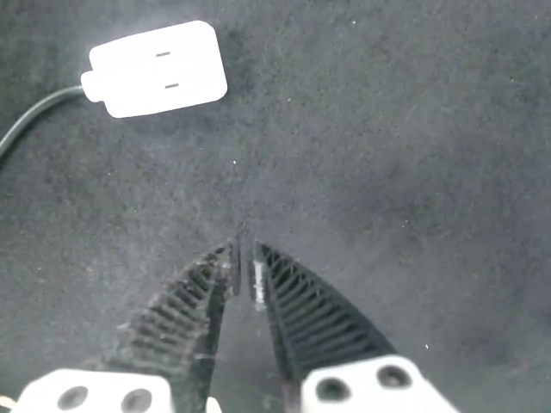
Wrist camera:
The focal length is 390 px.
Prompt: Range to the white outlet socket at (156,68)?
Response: 15.5 cm

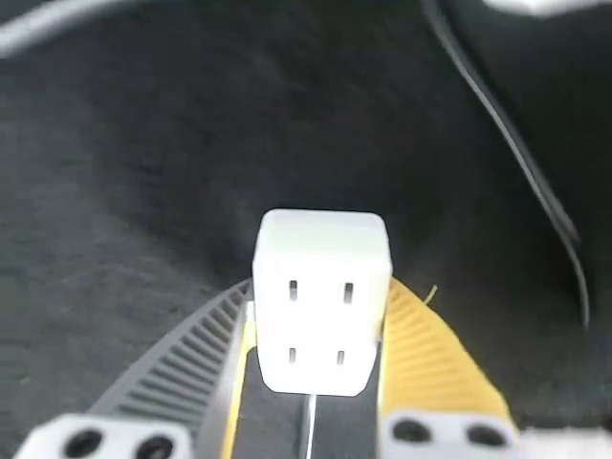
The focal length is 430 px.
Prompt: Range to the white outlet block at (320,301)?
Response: 10.5 cm

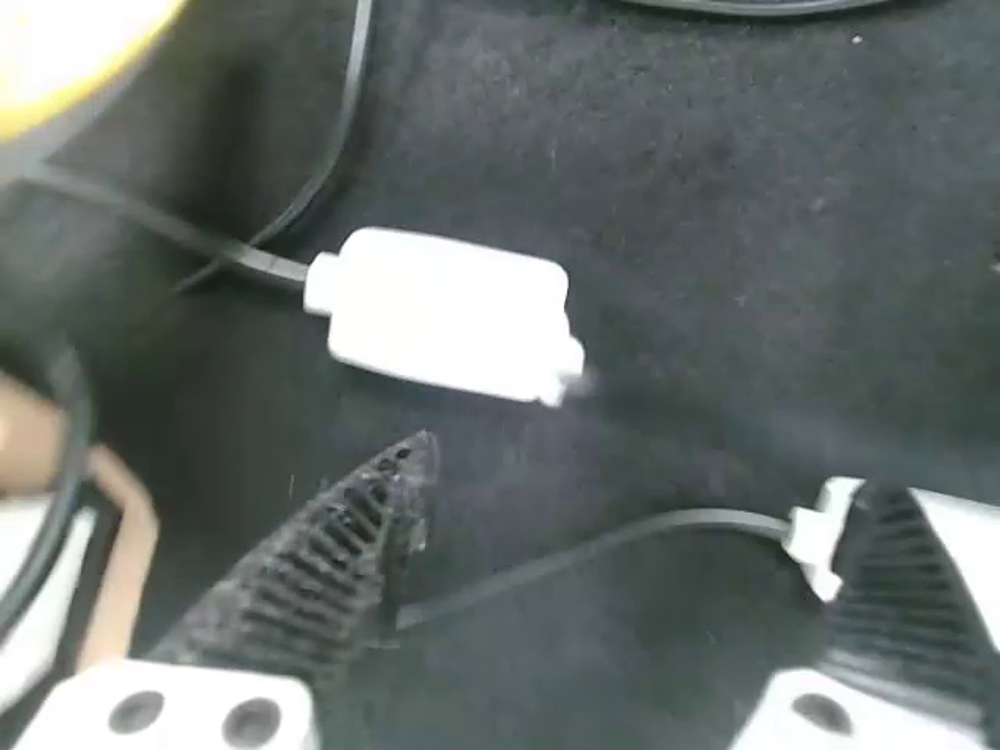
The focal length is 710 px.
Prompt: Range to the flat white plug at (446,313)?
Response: 15.2 cm

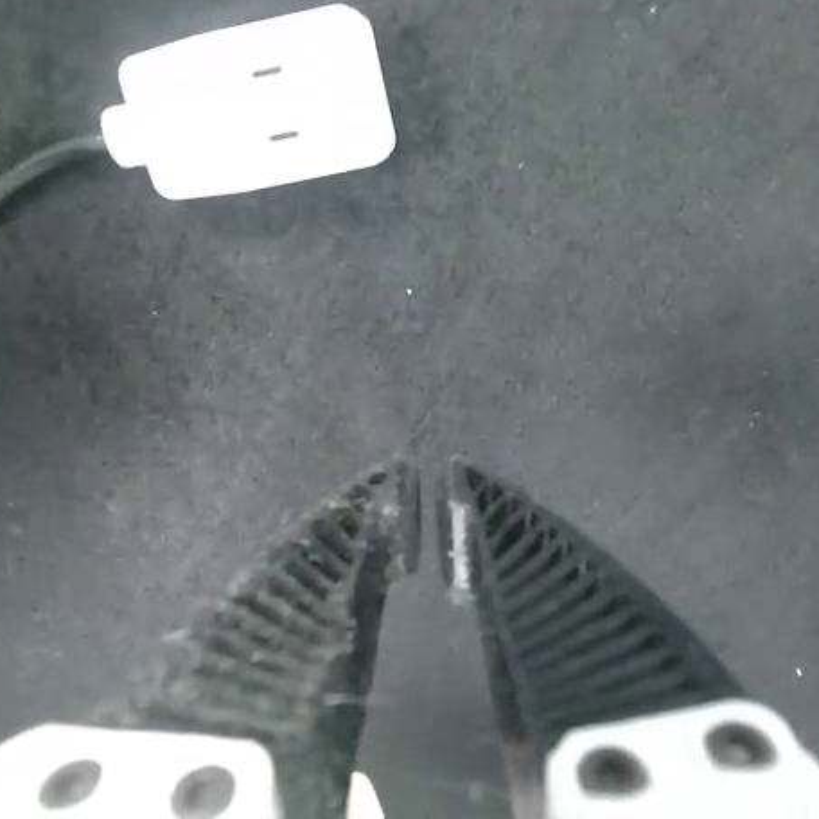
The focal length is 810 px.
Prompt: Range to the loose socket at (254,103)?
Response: 16.0 cm

